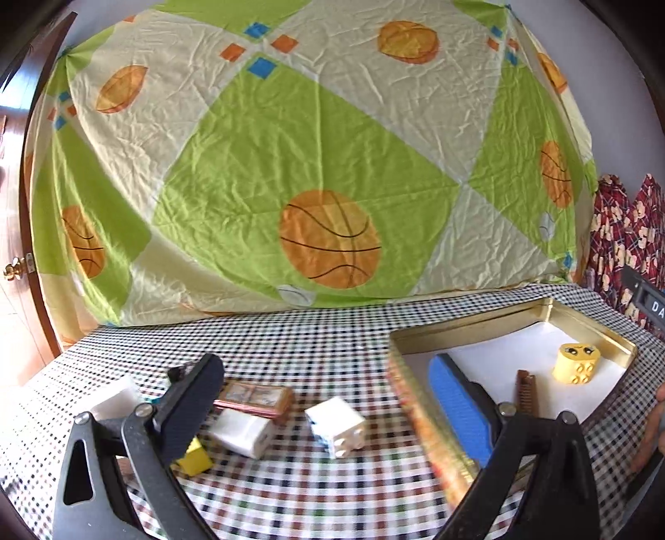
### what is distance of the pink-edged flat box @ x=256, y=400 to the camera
8.8 inches

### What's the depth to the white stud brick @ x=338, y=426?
6.7 inches

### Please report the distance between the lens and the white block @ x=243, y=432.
7.0 inches

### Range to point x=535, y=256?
16.2 inches

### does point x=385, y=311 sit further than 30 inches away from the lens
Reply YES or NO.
NO

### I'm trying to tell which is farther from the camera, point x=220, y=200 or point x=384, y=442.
Point x=220, y=200

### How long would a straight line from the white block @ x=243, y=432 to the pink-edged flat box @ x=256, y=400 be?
1.8 inches

